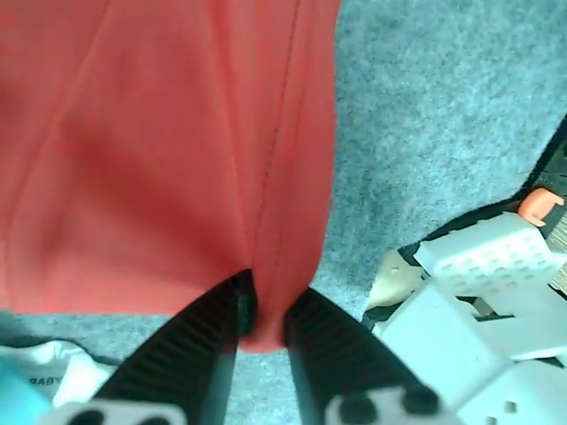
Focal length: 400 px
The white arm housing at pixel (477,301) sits 21 cm from the camera.
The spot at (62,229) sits 13 cm from the camera.
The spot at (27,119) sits 12 cm from the camera.
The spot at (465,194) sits 19 cm from the camera.
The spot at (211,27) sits 12 cm from the camera.
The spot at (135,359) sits 9 cm from the camera.
